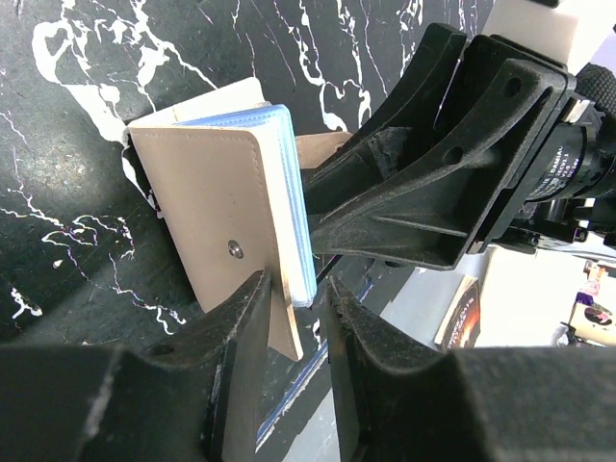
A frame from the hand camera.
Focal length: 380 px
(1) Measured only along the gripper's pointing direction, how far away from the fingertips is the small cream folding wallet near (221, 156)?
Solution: Looks like 2.4 cm.
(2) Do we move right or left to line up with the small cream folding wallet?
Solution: Easy: left.
